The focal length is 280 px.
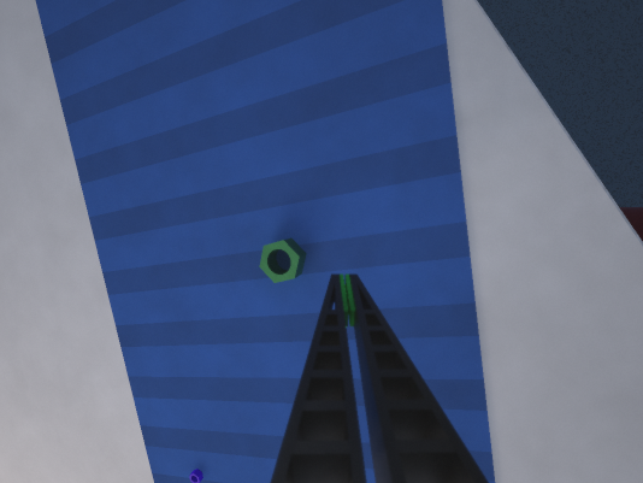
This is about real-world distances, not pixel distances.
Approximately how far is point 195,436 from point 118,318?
0.402ft

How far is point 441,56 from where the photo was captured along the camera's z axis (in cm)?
15.5

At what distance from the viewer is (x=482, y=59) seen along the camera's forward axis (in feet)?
0.493

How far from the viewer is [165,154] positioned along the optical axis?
0.703 feet

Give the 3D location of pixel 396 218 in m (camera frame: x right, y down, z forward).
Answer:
(0.046, -0.014, 0.171)

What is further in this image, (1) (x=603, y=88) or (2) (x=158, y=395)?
(1) (x=603, y=88)

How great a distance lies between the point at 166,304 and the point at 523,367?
0.256 m

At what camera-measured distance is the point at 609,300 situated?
14.5 centimetres

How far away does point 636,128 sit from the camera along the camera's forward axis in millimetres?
757

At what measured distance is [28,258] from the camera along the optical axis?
0.906 ft

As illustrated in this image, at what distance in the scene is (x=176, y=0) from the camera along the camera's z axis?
0.197 meters

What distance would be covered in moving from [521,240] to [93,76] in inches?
12.68

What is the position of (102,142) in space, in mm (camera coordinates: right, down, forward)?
(-174, -78, 230)

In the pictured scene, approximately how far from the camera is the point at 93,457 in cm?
28.5

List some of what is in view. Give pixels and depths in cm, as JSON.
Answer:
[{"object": "nut", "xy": [273, 265], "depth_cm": 19.1}]

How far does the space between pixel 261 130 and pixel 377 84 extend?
0.078 m

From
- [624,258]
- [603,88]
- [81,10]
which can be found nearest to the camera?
[624,258]
